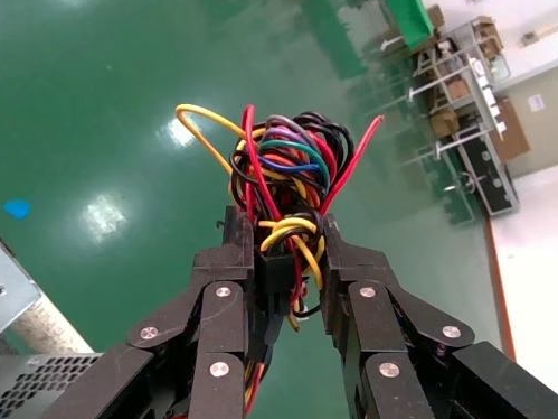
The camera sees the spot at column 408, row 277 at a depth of 439.4 cm.
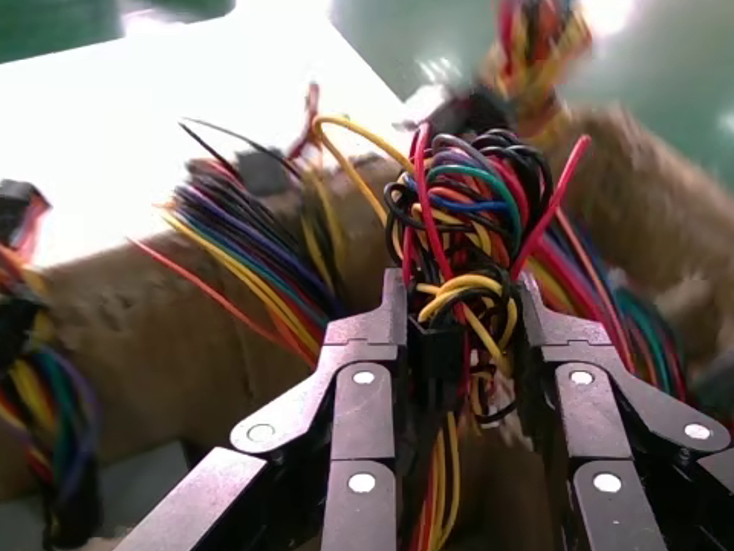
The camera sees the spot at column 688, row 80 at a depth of 212.4 cm.
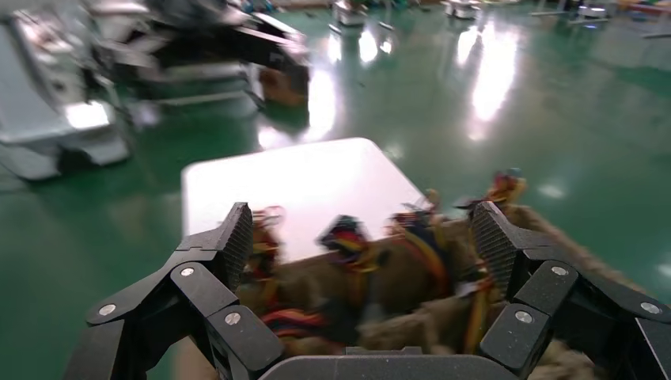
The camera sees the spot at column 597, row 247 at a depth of 175.0 cm.
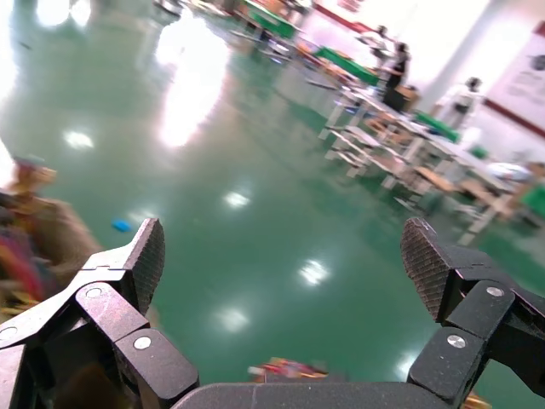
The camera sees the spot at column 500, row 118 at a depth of 506.2 cm.
